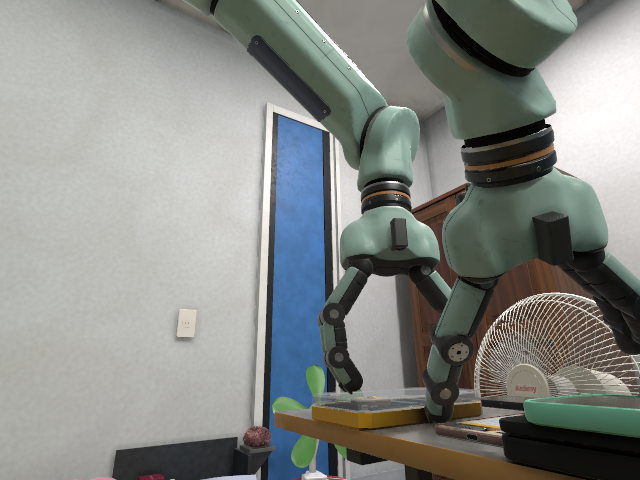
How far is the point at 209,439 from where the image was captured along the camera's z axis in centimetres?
147.0

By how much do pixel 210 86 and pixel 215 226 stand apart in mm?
788

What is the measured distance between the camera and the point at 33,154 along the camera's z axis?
143.2 cm

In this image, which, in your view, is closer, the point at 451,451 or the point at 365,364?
the point at 451,451

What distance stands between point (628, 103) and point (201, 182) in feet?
6.754

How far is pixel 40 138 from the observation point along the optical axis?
1.461 m

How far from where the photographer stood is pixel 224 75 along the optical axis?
79.61 inches

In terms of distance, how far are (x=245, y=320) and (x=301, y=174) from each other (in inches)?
34.47

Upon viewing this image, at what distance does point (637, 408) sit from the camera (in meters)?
0.157

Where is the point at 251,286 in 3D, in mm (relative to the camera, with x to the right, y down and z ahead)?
(-327, 222, 1751)

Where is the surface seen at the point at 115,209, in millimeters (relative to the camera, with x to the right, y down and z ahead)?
(-855, -127, 1531)

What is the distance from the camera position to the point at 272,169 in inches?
77.89

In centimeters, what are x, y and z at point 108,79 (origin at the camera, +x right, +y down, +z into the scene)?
(-96.7, -73.3, 167.4)

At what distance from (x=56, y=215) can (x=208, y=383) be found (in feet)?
2.931

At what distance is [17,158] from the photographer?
4.595 ft

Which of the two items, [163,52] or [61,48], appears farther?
[163,52]

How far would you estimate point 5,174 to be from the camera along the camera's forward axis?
1.366 meters

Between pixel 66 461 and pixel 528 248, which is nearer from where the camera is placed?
pixel 528 248

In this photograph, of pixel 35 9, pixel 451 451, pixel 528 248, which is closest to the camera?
pixel 451 451

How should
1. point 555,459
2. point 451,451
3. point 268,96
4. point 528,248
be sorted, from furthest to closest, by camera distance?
point 268,96, point 528,248, point 451,451, point 555,459

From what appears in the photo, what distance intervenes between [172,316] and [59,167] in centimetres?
74.7

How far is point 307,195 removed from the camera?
6.770 feet

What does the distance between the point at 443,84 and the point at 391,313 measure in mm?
2026
